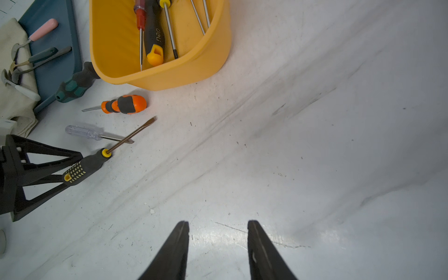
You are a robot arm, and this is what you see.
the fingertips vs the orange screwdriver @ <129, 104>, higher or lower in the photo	lower
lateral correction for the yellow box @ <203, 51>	left
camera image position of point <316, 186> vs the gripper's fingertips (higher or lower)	higher
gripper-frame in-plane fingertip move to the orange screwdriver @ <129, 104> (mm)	left by 121 and up by 33
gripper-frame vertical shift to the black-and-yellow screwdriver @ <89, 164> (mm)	down by 52
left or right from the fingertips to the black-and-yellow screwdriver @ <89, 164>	left
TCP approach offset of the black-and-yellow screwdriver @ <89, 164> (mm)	137
